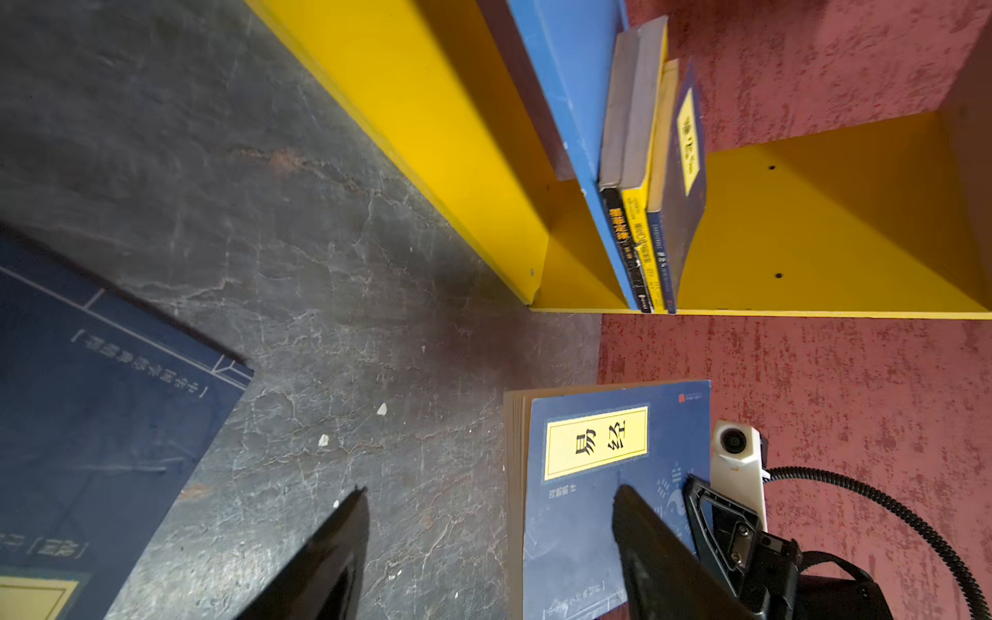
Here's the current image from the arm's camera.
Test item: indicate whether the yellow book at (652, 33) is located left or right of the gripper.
Right.
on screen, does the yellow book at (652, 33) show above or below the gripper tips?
Above.
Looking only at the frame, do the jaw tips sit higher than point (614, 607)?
Yes.
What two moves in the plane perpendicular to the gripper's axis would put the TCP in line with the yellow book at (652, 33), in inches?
Right by 4.9 in / up by 5.6 in.
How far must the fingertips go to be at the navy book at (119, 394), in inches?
6.1 in.
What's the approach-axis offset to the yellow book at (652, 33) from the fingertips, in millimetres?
254 mm.
